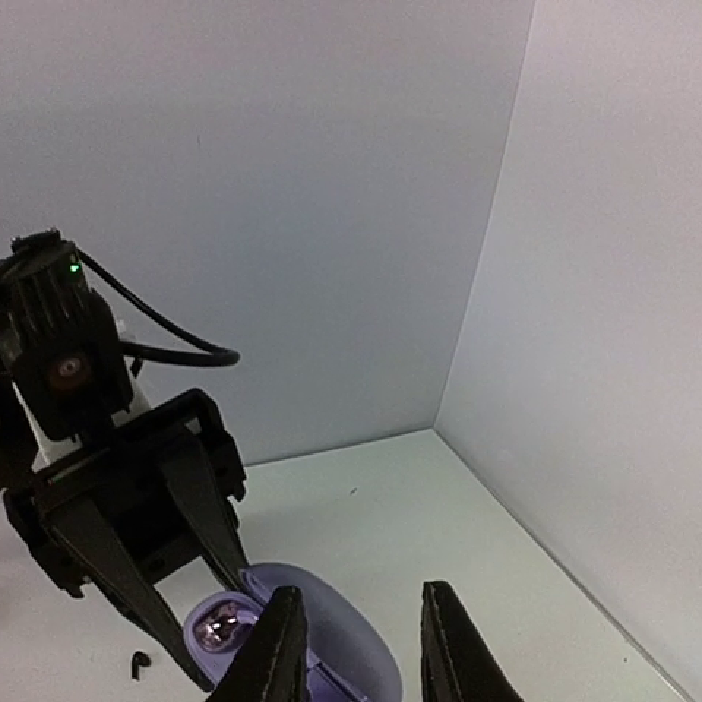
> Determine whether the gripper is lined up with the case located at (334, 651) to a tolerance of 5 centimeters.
yes
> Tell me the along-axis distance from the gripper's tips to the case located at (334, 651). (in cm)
0.9
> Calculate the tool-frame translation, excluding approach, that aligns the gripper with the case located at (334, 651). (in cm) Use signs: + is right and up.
(-0.8, -3.4)
